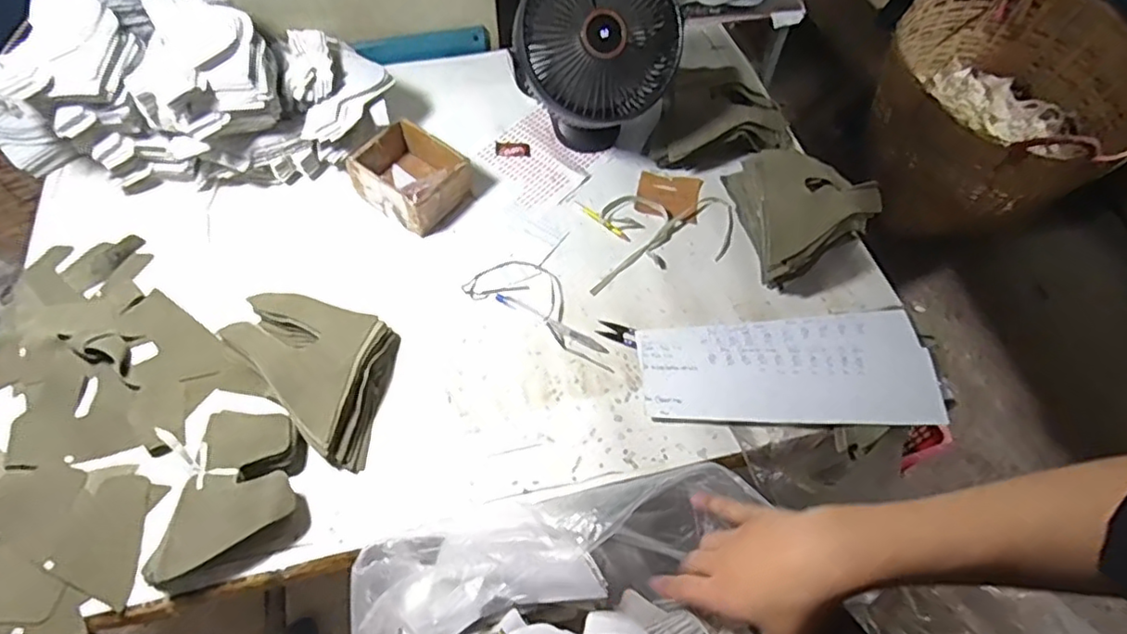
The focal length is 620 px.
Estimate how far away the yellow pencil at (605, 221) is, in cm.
80.6
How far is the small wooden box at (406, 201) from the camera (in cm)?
79.4
